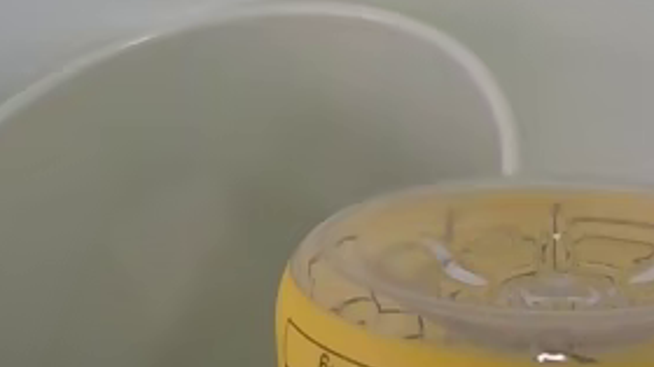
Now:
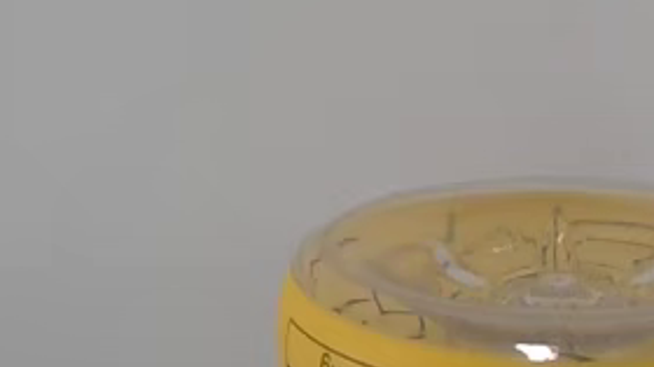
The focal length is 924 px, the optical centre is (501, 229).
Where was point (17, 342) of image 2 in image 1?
out of view
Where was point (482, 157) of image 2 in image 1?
out of view
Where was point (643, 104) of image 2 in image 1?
out of view
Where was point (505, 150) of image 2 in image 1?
out of view
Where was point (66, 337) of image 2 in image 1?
out of view
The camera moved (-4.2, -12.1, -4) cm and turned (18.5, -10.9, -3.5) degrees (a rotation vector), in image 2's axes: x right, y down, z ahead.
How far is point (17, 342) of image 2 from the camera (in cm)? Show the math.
In image 1: out of view, so can't triangulate
Depth by eye ≈ 36.4 cm
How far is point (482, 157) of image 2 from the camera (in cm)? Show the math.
In image 1: out of view, so can't triangulate
Depth by eye ≈ 33.3 cm
